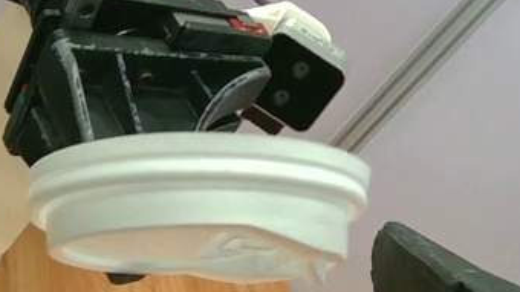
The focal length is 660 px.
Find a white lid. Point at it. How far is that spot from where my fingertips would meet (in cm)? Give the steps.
Where the fingertips would meet: at (179, 233), depth ≈ 14.9 cm
White lid: at (224, 207), depth ≈ 13.6 cm
Ahead = object depth − fingertip depth = 13.6 − 14.9 = -1.3 cm
Right of the fingertips ≈ 1.0 cm
Down from the fingertips ≈ -0.7 cm
Distance = √(ahead² + right² + down²) = √((-1.3)² + 1.0² + (-0.7)²) = 1.8 cm
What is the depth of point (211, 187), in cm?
13.7
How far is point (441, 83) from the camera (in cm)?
89.8
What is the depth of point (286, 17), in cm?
31.2
